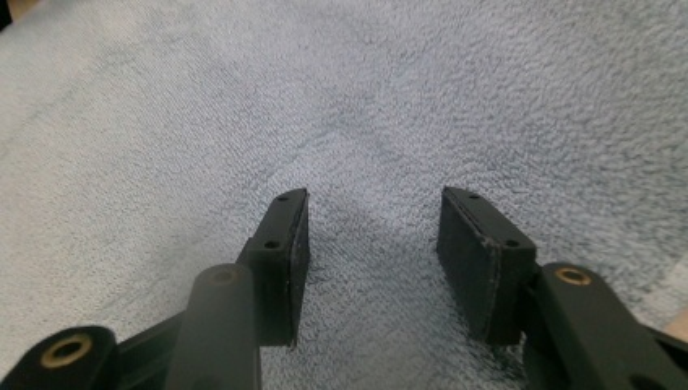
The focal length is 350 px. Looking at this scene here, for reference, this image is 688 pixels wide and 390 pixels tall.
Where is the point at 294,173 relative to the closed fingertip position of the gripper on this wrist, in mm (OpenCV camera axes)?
(-28, -15, 27)

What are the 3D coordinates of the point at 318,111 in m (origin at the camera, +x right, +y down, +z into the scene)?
(-0.011, -0.036, 0.153)

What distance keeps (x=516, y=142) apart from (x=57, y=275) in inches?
7.84

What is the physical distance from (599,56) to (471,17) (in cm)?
5.6

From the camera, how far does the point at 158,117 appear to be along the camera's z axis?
0.181 meters

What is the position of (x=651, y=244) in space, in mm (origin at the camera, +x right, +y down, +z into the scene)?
(78, 13, 88)

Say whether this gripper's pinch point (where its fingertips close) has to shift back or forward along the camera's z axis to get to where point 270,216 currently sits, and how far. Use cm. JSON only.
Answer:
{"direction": "back", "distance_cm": 2.8}

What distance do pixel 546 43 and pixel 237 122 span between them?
132 mm

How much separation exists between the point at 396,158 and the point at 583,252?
0.199 ft

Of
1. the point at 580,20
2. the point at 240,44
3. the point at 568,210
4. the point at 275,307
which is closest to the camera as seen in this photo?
the point at 275,307

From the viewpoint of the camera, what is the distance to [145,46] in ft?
0.679

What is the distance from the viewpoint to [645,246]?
8.9 centimetres

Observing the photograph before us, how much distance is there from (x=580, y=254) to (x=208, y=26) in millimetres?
209

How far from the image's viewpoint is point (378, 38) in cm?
16.2

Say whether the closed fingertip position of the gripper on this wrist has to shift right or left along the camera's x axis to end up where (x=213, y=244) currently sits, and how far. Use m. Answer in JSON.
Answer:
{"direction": "left", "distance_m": 0.060}

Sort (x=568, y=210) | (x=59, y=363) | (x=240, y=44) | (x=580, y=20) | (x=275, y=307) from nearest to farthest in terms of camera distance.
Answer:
1. (x=59, y=363)
2. (x=275, y=307)
3. (x=568, y=210)
4. (x=580, y=20)
5. (x=240, y=44)

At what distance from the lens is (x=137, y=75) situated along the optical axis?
19.8 centimetres

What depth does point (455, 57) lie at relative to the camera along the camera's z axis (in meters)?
0.141

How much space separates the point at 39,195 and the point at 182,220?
0.305 ft

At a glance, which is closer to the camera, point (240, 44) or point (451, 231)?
point (451, 231)

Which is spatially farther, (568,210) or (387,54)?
(387,54)

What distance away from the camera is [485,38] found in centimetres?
14.0

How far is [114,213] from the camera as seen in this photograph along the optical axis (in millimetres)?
163

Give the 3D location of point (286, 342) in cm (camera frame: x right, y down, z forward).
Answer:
(-1.2, 3.1, 7.5)

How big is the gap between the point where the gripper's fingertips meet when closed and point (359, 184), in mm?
15

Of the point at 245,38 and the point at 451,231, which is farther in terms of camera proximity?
the point at 245,38

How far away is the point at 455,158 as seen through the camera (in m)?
0.116
